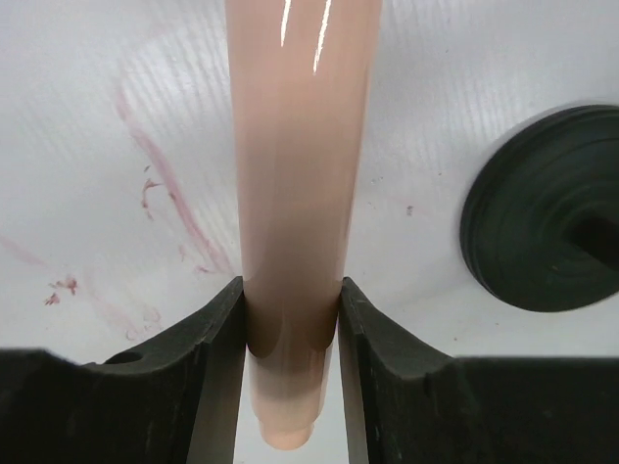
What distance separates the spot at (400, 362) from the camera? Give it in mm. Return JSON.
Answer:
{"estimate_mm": 68}
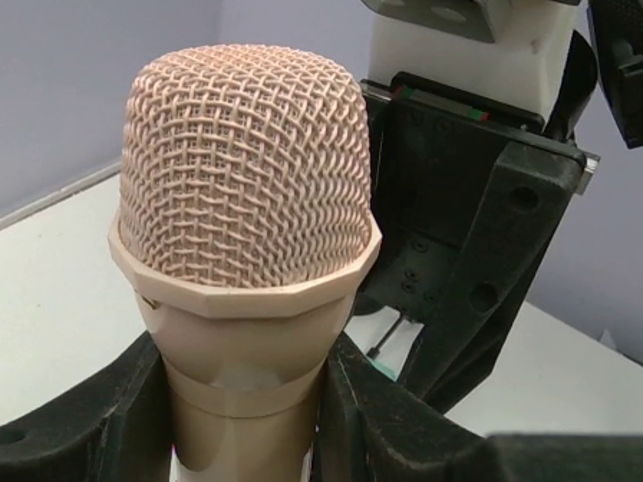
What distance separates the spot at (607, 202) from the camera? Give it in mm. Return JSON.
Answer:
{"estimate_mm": 680}
